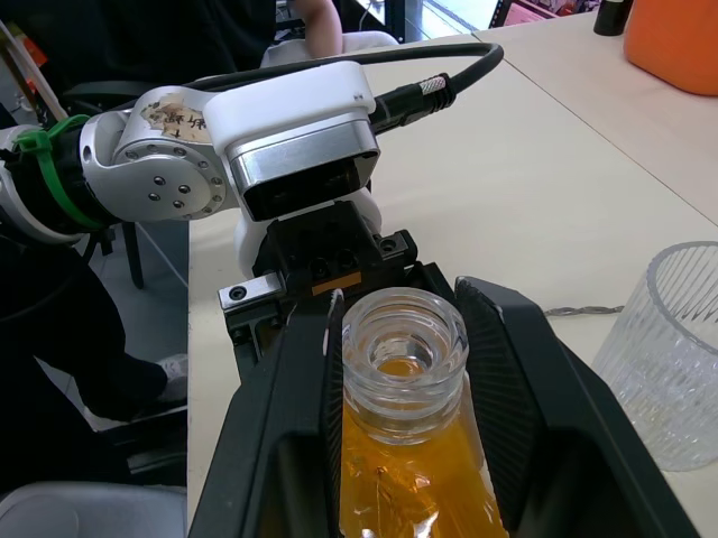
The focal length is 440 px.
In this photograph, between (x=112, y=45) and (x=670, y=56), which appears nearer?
(x=670, y=56)

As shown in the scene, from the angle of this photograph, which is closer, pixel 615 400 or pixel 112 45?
pixel 615 400

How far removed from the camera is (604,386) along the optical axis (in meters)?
0.063

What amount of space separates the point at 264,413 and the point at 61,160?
216 millimetres

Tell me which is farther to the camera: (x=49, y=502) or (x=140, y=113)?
(x=49, y=502)

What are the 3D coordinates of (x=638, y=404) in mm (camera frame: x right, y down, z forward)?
(129, 65, 202)

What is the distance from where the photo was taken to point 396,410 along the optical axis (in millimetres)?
95

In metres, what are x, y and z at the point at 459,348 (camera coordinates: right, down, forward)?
(0.021, 0.017, 0.092)

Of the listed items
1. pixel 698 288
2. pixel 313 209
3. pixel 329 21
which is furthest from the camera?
pixel 329 21

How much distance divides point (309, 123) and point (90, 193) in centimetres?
16.4

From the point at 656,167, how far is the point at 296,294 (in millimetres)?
389

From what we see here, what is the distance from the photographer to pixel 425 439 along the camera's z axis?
0.339 feet

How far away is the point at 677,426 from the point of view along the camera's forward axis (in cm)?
19.3

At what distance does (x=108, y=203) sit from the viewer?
0.221m

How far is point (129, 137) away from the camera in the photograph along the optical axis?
20.6 cm

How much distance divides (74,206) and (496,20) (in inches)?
43.89

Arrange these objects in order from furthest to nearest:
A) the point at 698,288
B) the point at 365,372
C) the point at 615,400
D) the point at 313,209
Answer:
1. the point at 698,288
2. the point at 313,209
3. the point at 365,372
4. the point at 615,400

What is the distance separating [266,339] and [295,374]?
85 mm

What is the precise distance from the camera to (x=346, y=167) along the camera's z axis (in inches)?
4.73

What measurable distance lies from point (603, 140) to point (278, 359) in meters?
0.451

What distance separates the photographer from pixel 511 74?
1.741 ft

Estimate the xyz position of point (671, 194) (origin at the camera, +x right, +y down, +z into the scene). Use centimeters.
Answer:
(25.9, -5.8, 36.3)

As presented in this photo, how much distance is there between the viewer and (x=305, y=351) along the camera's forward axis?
0.070m
